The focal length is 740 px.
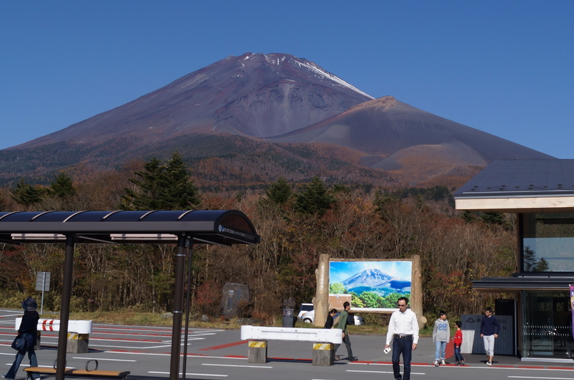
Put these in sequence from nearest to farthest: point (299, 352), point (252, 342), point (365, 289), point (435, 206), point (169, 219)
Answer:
point (169, 219)
point (252, 342)
point (299, 352)
point (365, 289)
point (435, 206)

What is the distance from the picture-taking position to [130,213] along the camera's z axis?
11965 millimetres

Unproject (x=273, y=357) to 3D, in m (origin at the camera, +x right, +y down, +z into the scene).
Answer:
(-0.38, 4.93, 22.00)

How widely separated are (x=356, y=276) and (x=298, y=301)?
14802 mm

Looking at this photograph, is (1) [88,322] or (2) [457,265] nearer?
(1) [88,322]

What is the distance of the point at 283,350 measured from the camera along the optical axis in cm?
2527

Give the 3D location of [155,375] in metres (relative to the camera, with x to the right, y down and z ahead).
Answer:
(-2.84, 4.00, 16.27)

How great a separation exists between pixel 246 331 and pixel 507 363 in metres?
7.31

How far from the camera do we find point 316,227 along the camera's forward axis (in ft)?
168

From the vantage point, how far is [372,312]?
3315 centimetres

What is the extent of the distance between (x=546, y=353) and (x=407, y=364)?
337 inches

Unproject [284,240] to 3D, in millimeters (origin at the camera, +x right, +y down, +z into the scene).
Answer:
(-176, 3383, 49681)

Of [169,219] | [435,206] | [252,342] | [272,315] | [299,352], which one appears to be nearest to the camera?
[169,219]

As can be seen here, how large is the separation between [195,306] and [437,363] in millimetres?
26708

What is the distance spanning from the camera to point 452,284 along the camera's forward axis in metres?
42.9

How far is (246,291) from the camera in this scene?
43.0 metres

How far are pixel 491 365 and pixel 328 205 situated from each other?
34.9 meters

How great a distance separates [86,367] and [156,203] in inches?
1499

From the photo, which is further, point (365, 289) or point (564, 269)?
point (365, 289)

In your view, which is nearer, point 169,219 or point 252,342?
point 169,219

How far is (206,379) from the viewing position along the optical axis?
15.7m

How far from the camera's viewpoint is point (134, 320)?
37.1 metres

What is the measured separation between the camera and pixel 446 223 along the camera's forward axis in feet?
185
